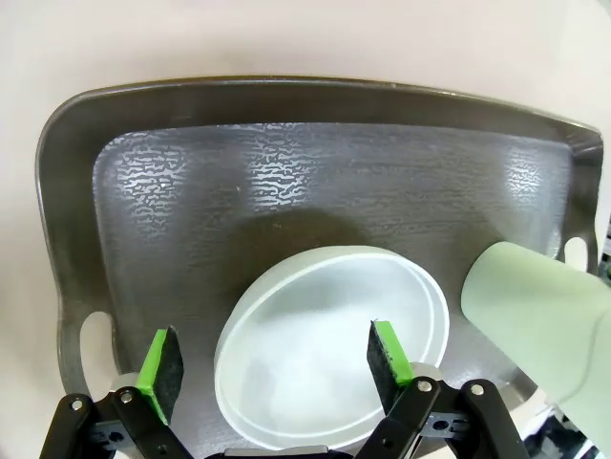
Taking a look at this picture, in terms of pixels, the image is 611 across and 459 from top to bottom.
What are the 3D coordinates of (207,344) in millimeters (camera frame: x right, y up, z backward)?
(-51, -60, -184)

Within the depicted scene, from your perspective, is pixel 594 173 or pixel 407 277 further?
pixel 594 173

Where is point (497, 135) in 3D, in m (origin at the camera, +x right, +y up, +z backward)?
(0.133, 0.067, -0.198)

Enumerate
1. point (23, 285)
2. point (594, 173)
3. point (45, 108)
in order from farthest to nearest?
point (594, 173) → point (23, 285) → point (45, 108)

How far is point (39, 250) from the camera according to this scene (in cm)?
14.4

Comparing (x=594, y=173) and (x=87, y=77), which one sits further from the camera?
(x=594, y=173)

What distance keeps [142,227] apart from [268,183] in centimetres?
6.5

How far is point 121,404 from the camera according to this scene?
8.8 cm

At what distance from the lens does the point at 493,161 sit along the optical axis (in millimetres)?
203

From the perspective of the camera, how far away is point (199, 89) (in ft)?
0.403

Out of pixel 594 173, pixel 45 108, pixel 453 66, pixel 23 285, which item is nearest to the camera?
pixel 45 108

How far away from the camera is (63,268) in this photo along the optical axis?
130mm

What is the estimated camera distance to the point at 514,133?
0.654ft

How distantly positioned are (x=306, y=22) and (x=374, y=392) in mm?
205

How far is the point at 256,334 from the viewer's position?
0.171 m

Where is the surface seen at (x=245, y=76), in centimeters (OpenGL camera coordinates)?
(-2.1, 6.2, -12.5)

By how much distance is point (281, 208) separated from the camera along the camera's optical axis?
17.2cm

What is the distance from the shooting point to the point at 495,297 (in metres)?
0.196

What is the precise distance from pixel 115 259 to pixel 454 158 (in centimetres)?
19.8

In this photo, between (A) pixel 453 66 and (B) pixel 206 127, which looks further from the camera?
(A) pixel 453 66

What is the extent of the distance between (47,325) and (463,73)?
28.9 centimetres

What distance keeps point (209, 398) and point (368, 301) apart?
11.6 cm

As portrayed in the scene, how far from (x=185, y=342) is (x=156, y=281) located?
40mm
